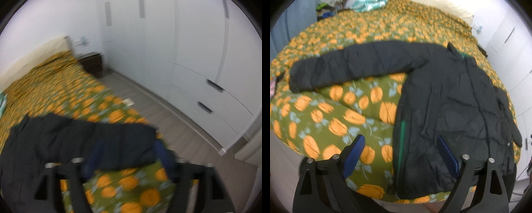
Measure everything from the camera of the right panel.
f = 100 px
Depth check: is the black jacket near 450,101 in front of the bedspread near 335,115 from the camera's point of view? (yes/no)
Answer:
No.
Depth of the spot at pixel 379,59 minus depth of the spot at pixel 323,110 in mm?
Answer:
Roughly 97 mm.
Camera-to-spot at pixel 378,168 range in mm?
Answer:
Roughly 149 mm.
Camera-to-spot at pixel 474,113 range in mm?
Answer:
Roughly 243 mm.
